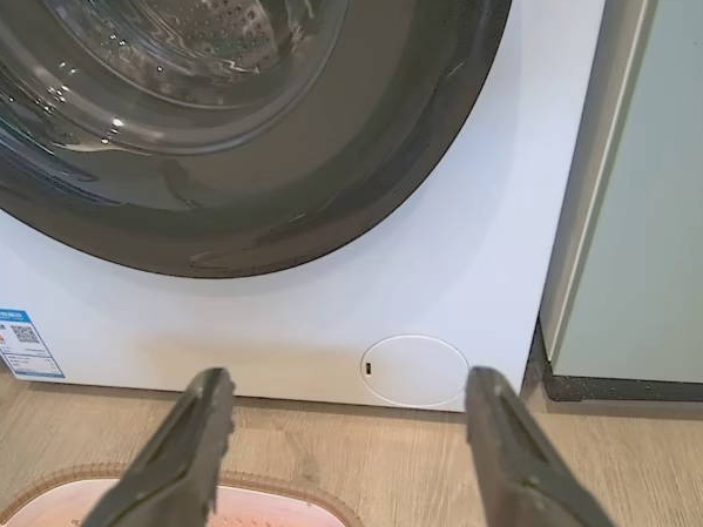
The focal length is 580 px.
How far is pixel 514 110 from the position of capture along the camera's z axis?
0.419 metres

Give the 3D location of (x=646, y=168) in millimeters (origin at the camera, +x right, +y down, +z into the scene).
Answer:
(226, -73, 451)

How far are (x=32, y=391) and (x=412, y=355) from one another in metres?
0.492

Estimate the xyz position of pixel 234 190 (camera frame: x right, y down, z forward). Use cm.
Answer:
(-9.4, -5.8, 46.0)

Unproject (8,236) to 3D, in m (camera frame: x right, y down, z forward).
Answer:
(-0.330, -0.026, 0.549)

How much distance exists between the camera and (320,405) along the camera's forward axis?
2.222ft

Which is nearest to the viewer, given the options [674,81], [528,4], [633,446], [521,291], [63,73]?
[528,4]

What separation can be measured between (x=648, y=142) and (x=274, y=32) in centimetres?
28.8

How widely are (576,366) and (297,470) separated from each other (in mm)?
311

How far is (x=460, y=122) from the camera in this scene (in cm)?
38.6

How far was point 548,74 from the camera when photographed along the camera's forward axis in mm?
403

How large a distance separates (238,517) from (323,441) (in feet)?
0.618

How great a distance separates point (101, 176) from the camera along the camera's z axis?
0.474 metres

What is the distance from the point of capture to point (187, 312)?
58.4 centimetres

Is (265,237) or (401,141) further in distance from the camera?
(265,237)

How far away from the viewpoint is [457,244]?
19.44 inches

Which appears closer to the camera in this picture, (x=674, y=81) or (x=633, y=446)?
(x=674, y=81)

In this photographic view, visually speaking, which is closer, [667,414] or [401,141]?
[401,141]

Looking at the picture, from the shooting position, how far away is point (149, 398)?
0.701 metres

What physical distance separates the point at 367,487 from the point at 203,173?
0.357 m

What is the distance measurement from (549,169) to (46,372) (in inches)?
23.81

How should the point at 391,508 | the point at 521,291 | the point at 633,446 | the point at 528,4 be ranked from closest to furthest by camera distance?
the point at 528,4 → the point at 521,291 → the point at 391,508 → the point at 633,446

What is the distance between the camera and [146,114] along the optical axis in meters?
0.464
